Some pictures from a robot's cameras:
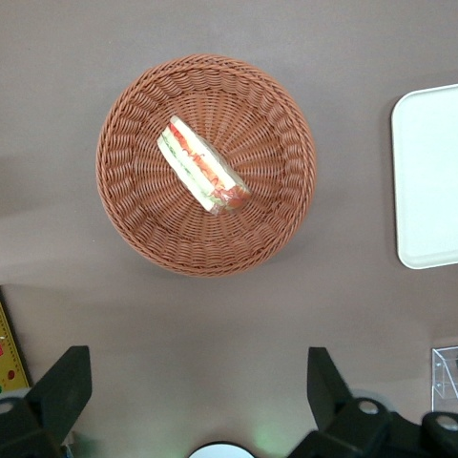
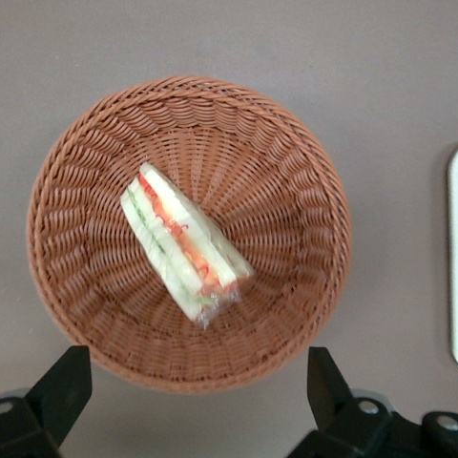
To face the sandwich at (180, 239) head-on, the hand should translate 25 millimetres left and 27 millimetres up.
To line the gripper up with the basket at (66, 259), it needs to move 145 millimetres left.
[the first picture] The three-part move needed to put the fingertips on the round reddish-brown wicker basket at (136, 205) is 122 millimetres left, 30 millimetres up and 392 millimetres forward.
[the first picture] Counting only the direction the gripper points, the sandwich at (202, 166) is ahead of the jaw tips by 300 millimetres.
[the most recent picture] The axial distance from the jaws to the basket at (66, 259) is 197 millimetres.
